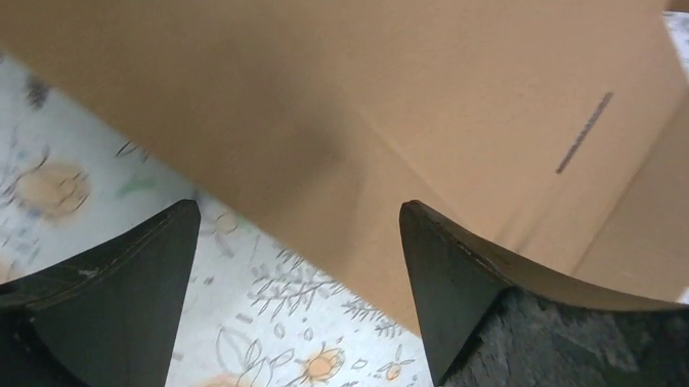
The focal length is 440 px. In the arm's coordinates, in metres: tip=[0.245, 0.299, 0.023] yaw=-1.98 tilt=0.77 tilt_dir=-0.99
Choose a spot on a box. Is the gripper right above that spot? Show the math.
Box: at (357, 58)
Where the gripper would land: (276, 195)
Gap right in the image ≈ 0.035 m
Gap up in the image ≈ 0.049 m
Image right, in the arm's axes = (cos(yaw), sin(yaw)) = (cos(-1.98), sin(-1.98)) = (-0.398, -0.917)
Image up, in the arm's axes = (-sin(yaw), cos(yaw)) = (0.917, -0.398)
Move = gap right × image right + gap up × image up = 0.035 × (-0.398, -0.917) + 0.049 × (0.917, -0.398) = (0.031, -0.052) m
Target = tip + move = (0.245, 0.299) + (0.031, -0.052) = (0.276, 0.247) m
Distance to move = √(0.031² + (-0.052)²) = 0.061 m
Lined up (within 0.02 m)? 0.061 ≥ 0.02, so no
